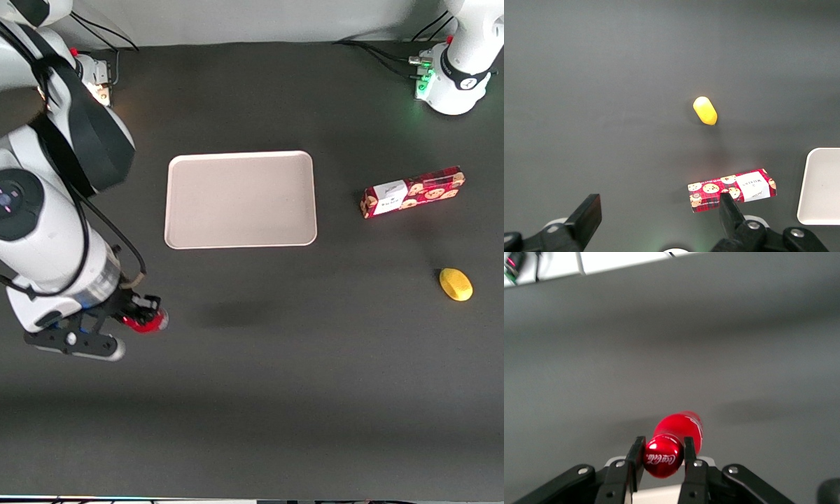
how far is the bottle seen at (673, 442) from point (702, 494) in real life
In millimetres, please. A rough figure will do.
66 mm.
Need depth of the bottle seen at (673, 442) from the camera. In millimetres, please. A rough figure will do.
142 mm.
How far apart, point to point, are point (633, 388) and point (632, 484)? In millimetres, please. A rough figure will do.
390 mm.
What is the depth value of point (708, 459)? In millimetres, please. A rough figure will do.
130 mm.
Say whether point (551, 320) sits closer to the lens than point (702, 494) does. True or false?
False.
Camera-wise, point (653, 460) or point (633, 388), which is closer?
Point (653, 460).
